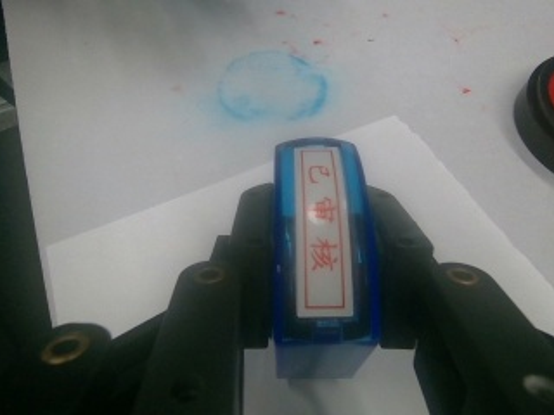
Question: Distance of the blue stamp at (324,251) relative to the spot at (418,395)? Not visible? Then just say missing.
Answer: Around 0.056 m

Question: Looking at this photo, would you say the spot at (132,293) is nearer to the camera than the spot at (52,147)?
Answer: Yes

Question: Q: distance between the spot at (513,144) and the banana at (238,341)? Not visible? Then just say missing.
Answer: missing

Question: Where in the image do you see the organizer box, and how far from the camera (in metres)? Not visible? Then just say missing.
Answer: missing

